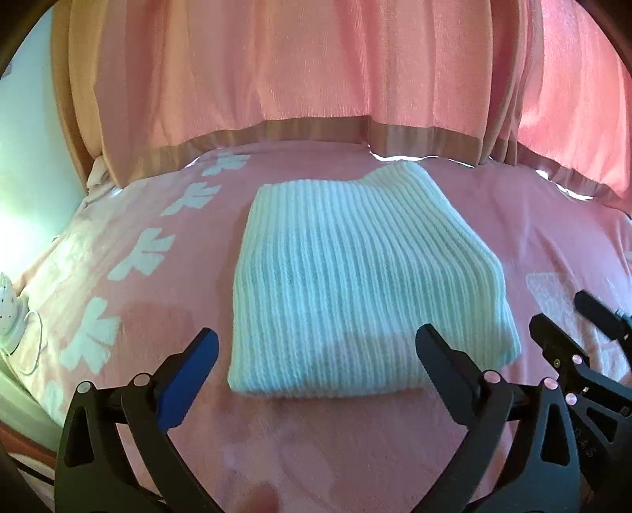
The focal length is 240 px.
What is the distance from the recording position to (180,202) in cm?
36.9

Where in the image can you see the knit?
[356,284]

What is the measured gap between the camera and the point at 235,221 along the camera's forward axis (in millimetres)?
315

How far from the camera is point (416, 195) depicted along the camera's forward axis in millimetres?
212

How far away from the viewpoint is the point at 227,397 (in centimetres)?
15.3

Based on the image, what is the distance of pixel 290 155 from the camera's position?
47.6 cm

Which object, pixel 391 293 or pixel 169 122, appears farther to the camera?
pixel 169 122

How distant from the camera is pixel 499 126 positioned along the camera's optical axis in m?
0.375

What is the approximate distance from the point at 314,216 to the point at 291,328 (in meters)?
0.099

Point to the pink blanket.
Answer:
[552,221]

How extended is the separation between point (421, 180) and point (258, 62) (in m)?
0.403

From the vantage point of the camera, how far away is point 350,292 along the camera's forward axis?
15.5 cm

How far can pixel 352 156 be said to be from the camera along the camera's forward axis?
463 millimetres

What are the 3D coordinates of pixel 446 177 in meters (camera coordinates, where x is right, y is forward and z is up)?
(0.254, 0.398, 0.155)

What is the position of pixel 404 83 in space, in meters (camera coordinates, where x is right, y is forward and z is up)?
(0.168, 0.345, 0.328)

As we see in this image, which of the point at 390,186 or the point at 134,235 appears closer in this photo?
the point at 390,186

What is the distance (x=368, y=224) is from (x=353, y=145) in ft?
1.283

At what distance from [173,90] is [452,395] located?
1.956 ft

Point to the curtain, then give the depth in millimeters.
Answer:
(316, 79), 394 millimeters
